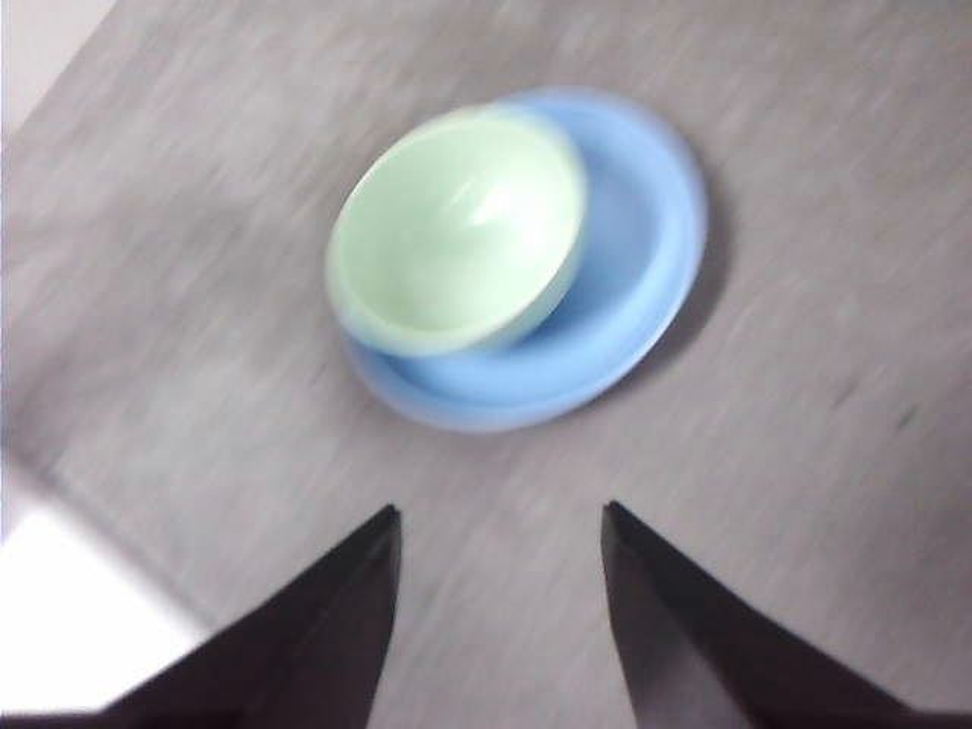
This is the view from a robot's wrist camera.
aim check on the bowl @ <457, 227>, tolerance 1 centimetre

no

